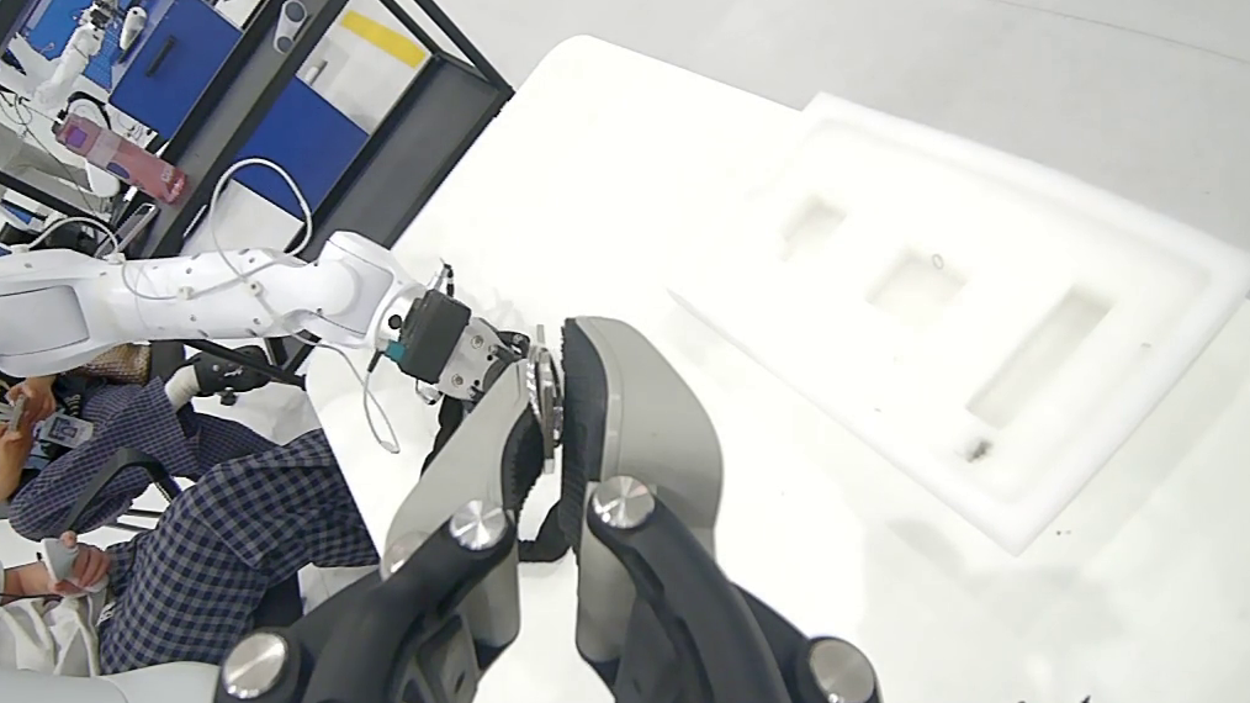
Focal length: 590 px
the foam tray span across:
21 cm.
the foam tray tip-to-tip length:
30 cm.
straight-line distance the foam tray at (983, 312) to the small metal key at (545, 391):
36 cm.
